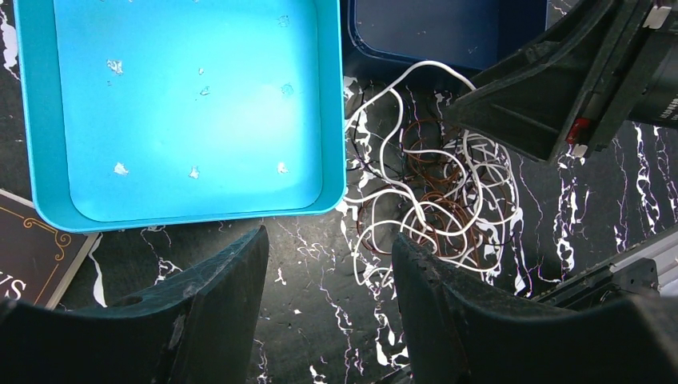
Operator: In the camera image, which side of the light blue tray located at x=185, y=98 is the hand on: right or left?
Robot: right
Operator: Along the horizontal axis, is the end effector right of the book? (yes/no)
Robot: yes
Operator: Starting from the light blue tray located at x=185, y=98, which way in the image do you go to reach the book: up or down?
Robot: down
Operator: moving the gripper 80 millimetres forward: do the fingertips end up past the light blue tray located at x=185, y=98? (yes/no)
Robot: no
